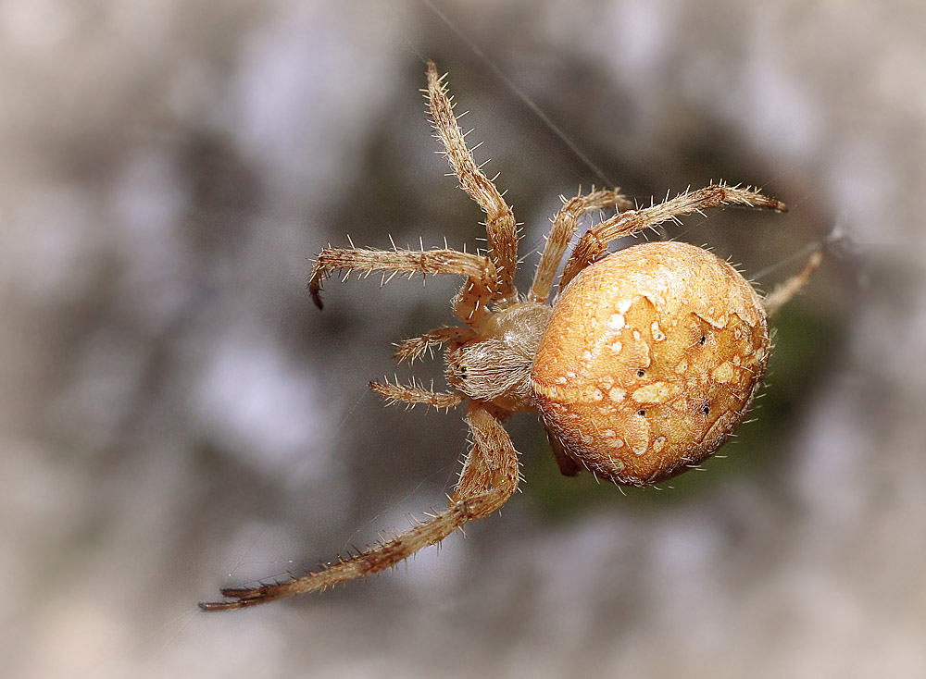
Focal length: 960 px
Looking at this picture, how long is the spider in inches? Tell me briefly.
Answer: In the real world, the longest dimension of the spider is about 1.3 in.
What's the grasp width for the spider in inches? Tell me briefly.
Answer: The spider measures 0.8 in across.
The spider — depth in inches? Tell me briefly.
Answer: In this image, the depth of the spider is roughly 1.6 in.
